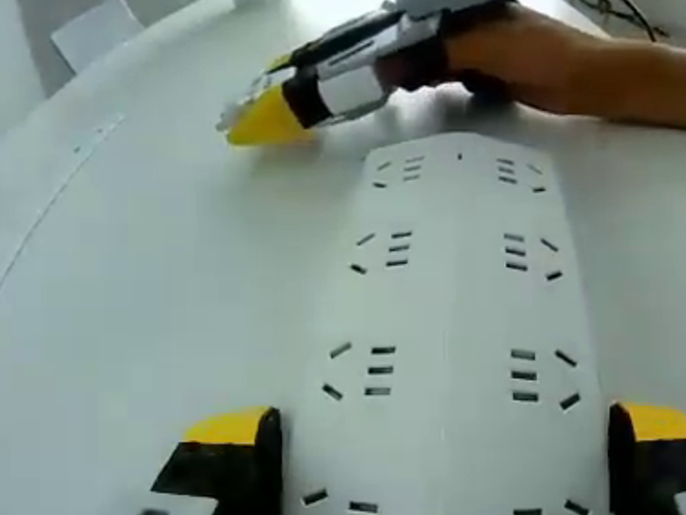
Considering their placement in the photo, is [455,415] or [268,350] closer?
[455,415]

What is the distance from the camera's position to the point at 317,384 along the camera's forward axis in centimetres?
10.6

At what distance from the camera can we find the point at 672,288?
12.1cm

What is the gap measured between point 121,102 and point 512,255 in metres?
0.52

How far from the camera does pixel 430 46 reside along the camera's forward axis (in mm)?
171

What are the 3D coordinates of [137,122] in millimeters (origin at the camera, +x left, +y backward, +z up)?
(232, -357, 136)

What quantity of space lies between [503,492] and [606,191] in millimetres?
165

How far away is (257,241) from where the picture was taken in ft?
0.64

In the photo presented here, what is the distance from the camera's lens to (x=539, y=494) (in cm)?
7.2

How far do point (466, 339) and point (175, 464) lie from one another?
0.09 metres

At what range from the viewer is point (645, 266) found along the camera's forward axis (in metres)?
0.13

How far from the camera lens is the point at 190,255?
198 millimetres

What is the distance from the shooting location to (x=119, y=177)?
0.923 feet

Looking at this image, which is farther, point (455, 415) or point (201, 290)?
point (201, 290)

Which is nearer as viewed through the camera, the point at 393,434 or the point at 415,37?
the point at 393,434

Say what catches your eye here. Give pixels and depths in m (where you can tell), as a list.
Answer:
- wide white power strip [446, 326]: 0.109 m
- white desk [75, 290]

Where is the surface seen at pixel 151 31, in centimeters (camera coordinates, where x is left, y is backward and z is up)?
(58.9, -86.4, 60.5)

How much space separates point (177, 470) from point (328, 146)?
0.20 m
